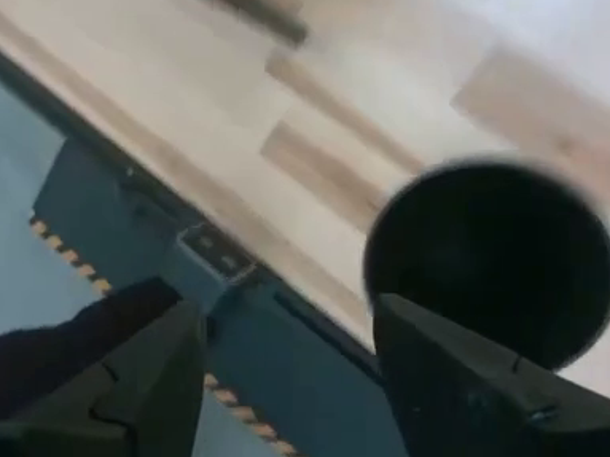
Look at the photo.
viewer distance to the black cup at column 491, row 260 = 18.1 centimetres
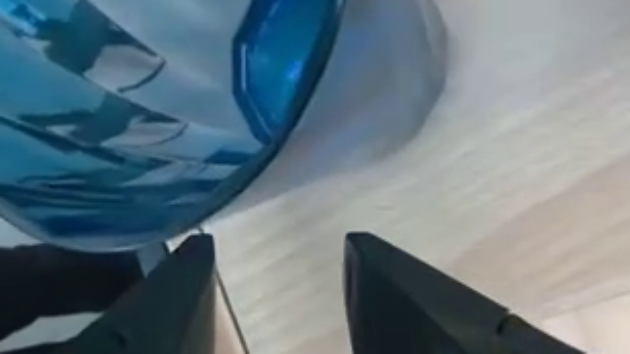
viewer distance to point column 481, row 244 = 18.9 centimetres
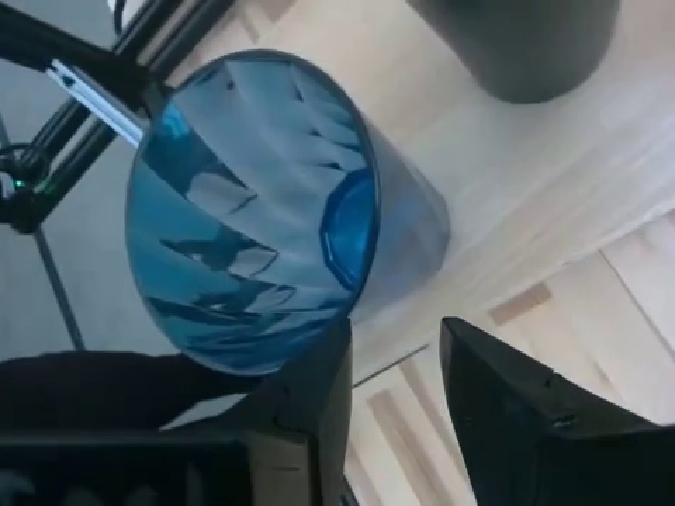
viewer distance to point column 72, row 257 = 194.8 centimetres
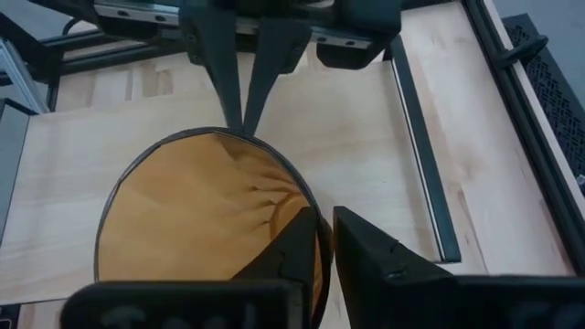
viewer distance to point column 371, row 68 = 30.0 centimetres
